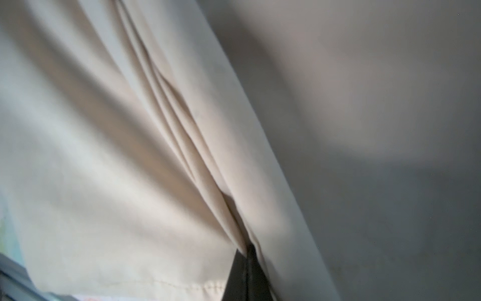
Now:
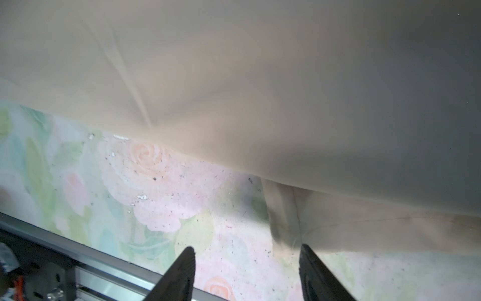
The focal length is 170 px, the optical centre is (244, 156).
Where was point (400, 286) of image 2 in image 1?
out of view
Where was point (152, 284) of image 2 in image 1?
[50, 298]
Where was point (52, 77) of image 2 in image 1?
out of view
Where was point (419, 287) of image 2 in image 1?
out of view
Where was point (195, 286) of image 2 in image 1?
out of view
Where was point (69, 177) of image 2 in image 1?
out of view
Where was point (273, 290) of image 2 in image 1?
out of view
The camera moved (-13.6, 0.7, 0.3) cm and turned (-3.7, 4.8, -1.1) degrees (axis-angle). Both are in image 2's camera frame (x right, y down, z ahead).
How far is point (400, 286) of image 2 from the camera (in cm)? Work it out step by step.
Same point in image 1: out of view, so can't triangulate
Depth ≈ 11.8 cm
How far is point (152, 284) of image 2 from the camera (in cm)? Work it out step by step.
Same point in image 1: (50, 298)
Lens distortion: small, but non-square pixels can throw off triangulation
Depth ≈ 17.1 cm
